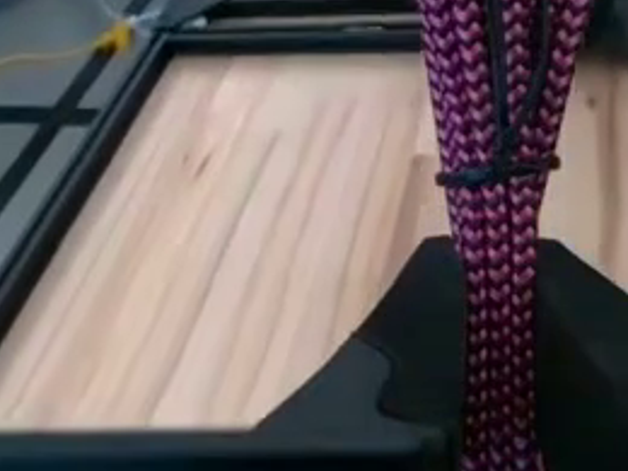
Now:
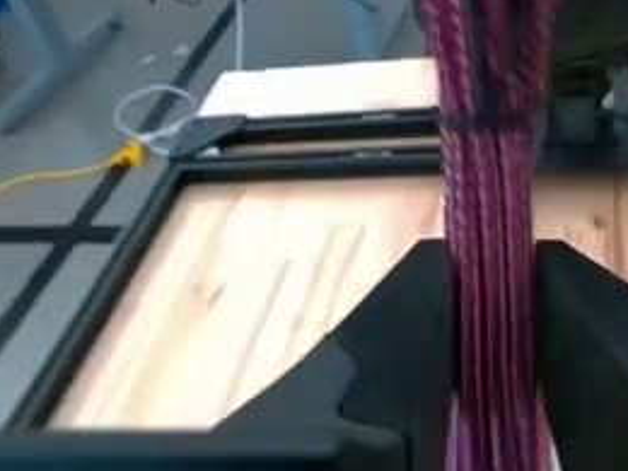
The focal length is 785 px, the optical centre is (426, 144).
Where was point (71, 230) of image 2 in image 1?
[56, 112]
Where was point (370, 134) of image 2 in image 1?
[362, 9]
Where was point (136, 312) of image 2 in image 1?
[121, 181]
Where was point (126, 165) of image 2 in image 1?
[112, 49]
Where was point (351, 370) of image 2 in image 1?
on the gripper
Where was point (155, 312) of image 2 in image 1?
[141, 181]
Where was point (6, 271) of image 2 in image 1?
out of view
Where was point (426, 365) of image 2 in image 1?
on the gripper
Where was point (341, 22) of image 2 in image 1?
out of view
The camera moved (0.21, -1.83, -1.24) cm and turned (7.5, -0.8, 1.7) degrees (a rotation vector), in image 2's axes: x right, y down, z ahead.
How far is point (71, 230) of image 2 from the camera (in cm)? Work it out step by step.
In image 1: (56, 112)
Lens distortion: small
Without the rotation = (56, 112) rotated by (-7.5, 0.8, -1.7) degrees = (69, 226)
Disparity in y = 226 - 230 = -4 px, too small to triangulate
Depth by eye: about 214.4 cm
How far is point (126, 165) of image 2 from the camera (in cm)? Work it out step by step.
In image 1: (112, 49)
Lens distortion: small
Without the rotation = (112, 49) rotated by (-7.5, 0.8, -1.7) degrees = (125, 162)
Disparity in y = 162 - 165 = -3 px, too small to triangulate
Depth by eye: about 232.7 cm
